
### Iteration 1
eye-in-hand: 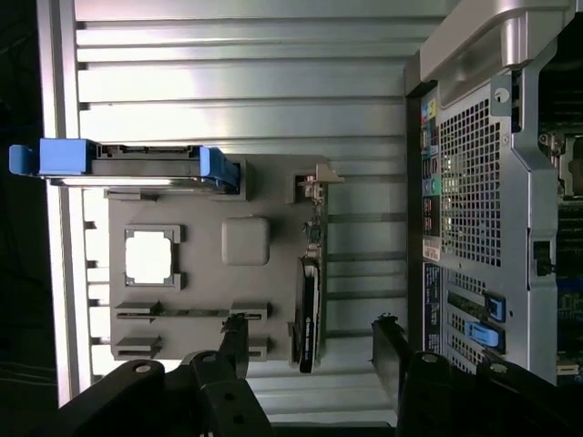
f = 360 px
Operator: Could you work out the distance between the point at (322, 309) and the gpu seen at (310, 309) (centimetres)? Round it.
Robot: Around 8 centimetres, point to point.
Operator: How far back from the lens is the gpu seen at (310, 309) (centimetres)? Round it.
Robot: The camera is 29 centimetres from the gpu seen at (310, 309).

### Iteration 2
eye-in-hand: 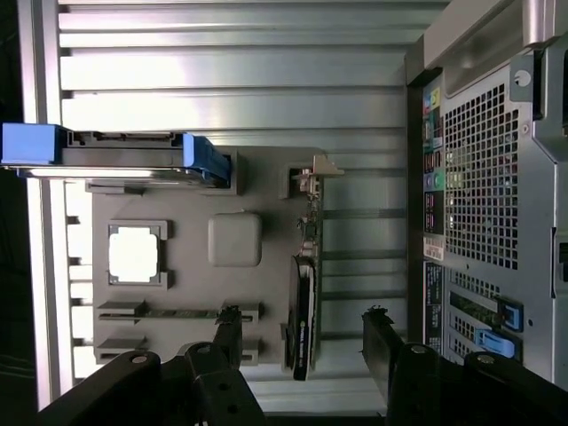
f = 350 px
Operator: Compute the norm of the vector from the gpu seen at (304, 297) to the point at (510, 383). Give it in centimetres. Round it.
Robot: approx 18 centimetres

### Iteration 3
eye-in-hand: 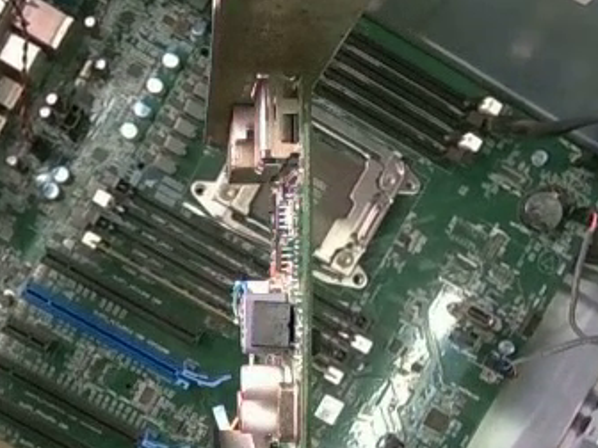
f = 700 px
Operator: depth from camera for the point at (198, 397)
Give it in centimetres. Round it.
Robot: It's about 35 centimetres away.
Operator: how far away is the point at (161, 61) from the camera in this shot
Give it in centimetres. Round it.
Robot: The point at (161, 61) sits about 36 centimetres away.

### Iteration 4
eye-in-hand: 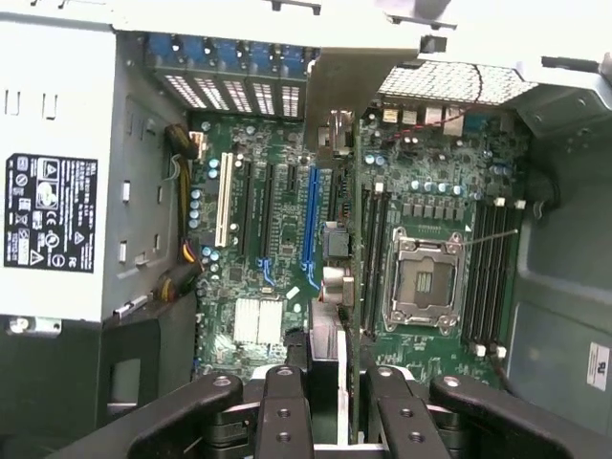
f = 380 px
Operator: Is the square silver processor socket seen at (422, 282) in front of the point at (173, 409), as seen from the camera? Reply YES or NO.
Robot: NO.
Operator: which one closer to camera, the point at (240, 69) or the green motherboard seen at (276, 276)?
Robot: It looks like the point at (240, 69) is nearer.
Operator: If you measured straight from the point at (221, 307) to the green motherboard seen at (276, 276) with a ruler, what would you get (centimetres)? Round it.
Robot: The distance is about 6 centimetres.
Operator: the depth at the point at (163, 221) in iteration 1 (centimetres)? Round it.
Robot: 36 centimetres, roughly.
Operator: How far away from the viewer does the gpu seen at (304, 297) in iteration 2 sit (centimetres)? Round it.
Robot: Approximately 26 centimetres.
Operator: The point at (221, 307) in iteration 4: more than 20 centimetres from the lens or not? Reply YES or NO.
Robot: YES.
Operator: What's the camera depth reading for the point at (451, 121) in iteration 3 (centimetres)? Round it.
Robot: It's roughly 38 centimetres from the lens.
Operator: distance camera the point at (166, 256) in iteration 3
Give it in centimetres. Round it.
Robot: Close to 35 centimetres.
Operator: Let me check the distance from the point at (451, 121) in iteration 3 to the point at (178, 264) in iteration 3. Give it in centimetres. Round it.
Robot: I'd say 16 centimetres.
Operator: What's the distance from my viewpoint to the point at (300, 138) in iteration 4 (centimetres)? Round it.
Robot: 36 centimetres.
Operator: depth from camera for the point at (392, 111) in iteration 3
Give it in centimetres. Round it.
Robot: It's about 38 centimetres away.
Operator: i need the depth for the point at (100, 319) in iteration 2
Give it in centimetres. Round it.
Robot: It's 31 centimetres away.
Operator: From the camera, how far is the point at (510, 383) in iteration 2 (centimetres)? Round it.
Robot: 8 centimetres.
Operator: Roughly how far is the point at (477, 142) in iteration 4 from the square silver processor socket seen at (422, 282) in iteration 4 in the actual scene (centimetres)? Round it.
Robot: roughly 15 centimetres
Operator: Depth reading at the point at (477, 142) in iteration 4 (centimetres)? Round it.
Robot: I'd say 36 centimetres.
